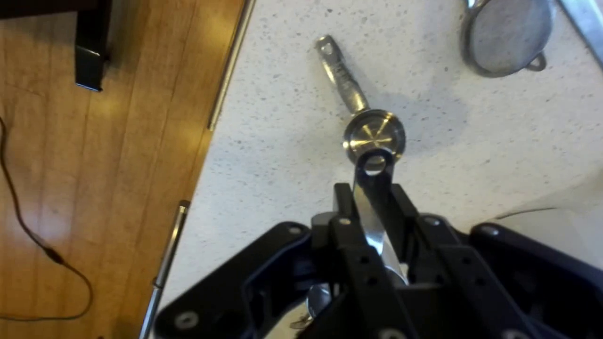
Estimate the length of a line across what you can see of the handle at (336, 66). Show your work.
Real size ~ 7.0 cm
Endpoints: (320, 37), (360, 111)
Apparent size = sqrt((360 - 320)**2 + (111 - 37)**2) = 84 px
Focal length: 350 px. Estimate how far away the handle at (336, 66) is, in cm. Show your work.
Depth = focal length * real size / apparent size = 350 * 7.0 / 84 = 29.2 cm
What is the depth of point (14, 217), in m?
1.562
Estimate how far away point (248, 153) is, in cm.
34.2
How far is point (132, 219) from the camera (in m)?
1.578
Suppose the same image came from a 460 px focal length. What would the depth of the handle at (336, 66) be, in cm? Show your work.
Depth = focal length * real size / apparent size = 460 * 7.0 / 84 = 38.3 cm
